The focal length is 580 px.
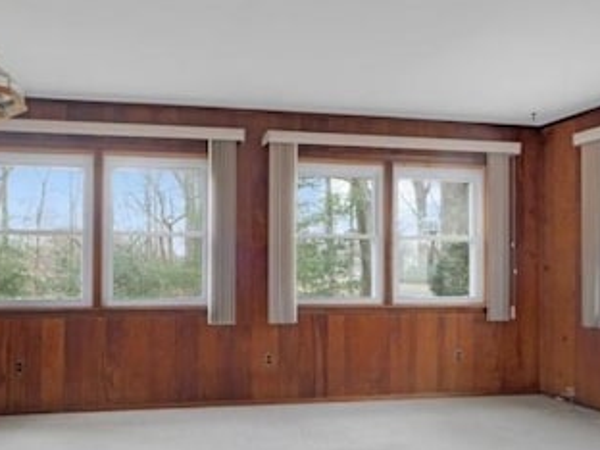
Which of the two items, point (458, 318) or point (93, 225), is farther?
point (458, 318)

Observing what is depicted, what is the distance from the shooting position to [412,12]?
3.16 metres

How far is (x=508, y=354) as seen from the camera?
5519 mm

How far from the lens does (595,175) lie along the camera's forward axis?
5.00m

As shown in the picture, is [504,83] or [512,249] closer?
[504,83]

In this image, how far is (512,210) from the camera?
18.2 ft

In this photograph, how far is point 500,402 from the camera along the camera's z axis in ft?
17.0

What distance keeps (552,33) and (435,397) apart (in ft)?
10.3

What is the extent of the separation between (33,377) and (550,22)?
4.22 meters

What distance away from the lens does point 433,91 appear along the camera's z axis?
461cm

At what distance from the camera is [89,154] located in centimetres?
459

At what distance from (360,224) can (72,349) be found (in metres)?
2.69

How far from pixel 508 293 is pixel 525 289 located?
9.3 inches

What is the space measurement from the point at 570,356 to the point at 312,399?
2.27 metres

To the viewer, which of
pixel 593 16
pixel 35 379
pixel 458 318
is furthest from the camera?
pixel 458 318

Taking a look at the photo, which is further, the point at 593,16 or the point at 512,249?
the point at 512,249

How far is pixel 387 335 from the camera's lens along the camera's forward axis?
520 centimetres

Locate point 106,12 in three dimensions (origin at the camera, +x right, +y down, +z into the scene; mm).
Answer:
(-1023, -1111, 3022)

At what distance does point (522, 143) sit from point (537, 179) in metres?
0.37

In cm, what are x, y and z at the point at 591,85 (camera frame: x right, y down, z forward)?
(208, -100, 455)

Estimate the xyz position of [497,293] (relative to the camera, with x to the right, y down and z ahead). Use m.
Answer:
(1.74, 0.63, 5.43)

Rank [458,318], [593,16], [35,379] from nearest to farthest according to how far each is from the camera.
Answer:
[593,16] → [35,379] → [458,318]

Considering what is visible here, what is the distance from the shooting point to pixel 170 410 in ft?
14.9
